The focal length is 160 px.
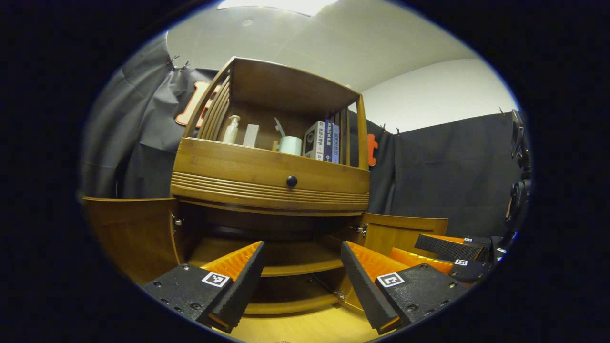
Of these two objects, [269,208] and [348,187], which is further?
[348,187]

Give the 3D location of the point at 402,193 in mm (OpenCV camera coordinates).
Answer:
(792, 177, 1068)

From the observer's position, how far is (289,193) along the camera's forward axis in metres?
0.338

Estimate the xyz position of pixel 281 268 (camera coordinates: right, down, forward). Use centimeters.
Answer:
(-7.4, 32.3, 37.9)

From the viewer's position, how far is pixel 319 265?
1.414 feet

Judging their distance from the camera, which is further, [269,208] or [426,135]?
[426,135]

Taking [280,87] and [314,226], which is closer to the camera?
[280,87]

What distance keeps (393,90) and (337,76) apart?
1.017 meters

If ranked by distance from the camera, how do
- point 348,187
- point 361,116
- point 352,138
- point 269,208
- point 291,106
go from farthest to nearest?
point 352,138
point 291,106
point 361,116
point 348,187
point 269,208

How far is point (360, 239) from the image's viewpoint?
418 millimetres

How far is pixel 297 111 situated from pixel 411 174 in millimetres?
1036

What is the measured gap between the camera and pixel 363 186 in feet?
1.462

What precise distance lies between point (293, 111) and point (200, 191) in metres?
0.665

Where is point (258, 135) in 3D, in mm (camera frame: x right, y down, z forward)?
(-221, -206, 664)

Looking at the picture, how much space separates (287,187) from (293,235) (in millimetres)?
464

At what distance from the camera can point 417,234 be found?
0.820ft

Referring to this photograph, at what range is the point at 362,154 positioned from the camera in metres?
0.512

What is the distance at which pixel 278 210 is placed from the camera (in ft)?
1.070

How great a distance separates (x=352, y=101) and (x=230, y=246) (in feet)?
2.924

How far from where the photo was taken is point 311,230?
2.384ft

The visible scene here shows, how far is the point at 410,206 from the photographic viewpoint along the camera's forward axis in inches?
38.24

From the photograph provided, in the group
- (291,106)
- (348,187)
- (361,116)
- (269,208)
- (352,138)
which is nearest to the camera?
(269,208)

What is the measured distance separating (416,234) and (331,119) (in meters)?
0.743
